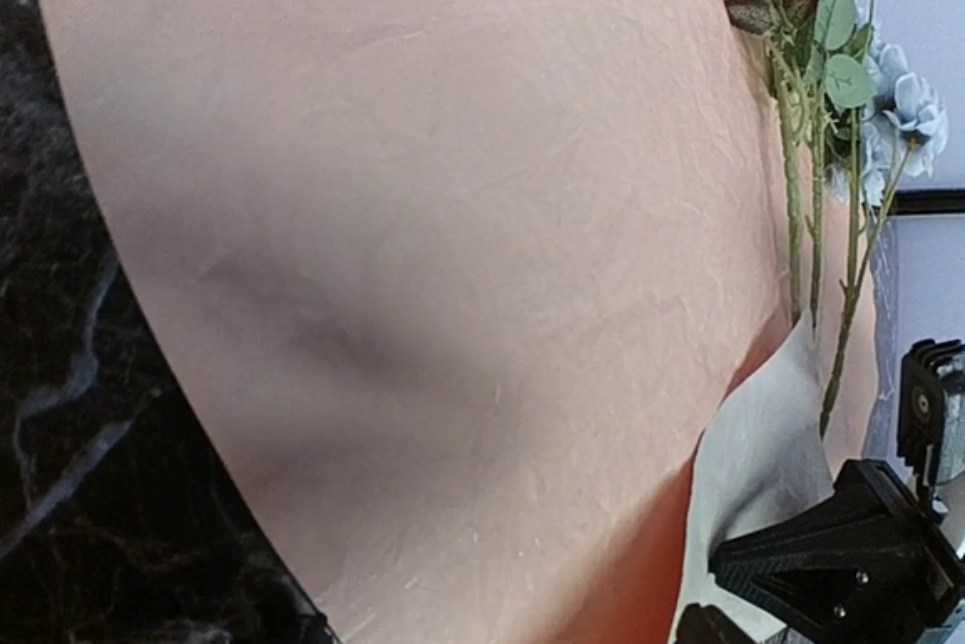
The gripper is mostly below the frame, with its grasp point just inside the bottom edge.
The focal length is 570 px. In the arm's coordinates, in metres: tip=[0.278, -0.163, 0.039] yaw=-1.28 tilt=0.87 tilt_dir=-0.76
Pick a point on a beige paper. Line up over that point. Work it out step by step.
Beige paper: at (440, 198)
Where the gripper would land: (412, 593)
Offset right in the image ≈ 0.010 m
Offset up in the image ≈ 0.083 m
Image right, in the arm's axes = (cos(yaw), sin(yaw)) = (cos(-1.28), sin(-1.28)) = (0.287, -0.958)
Image up, in the arm's axes = (-sin(yaw), cos(yaw)) = (0.958, 0.287)
Move = offset right * image right + offset up * image up = 0.010 * (0.287, -0.958) + 0.083 * (0.958, 0.287) = (0.082, 0.014) m
Goal = tip + move = (0.278, -0.163) + (0.082, 0.014) = (0.360, -0.149) m
Length of the move = sqrt(0.082^2 + 0.014^2) = 0.083 m
Lined up before the move (within 0.02 m)? 0.083 >= 0.02, so no
